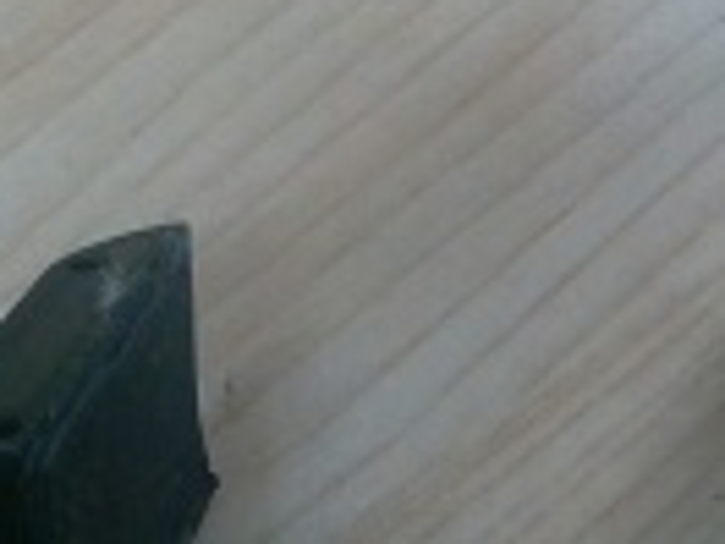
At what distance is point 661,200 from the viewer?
0.387ft

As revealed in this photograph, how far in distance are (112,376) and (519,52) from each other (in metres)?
0.07

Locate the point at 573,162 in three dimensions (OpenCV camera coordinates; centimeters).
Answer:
(2.2, -1.1, 12.0)

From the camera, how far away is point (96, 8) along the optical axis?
13.1cm

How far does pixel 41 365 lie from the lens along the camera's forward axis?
7.4 centimetres

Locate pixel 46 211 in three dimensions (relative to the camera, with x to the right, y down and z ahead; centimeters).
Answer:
(-3.1, -0.6, 12.0)

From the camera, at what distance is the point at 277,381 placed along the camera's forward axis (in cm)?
11.2

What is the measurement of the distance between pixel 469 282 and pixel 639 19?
0.04 m

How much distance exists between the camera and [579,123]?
0.400 ft

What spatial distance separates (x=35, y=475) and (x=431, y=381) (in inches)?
2.01

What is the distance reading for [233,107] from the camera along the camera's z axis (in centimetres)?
12.5

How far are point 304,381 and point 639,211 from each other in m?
0.04

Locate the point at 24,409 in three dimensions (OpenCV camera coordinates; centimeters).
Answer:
(-1.9, 0.8, 6.9)

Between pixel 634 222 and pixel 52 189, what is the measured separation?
2.29 inches

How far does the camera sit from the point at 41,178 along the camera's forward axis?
12.2 cm

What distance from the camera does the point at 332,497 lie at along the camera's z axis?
107mm

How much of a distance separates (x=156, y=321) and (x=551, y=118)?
54 mm

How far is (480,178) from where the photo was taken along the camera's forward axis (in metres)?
0.12
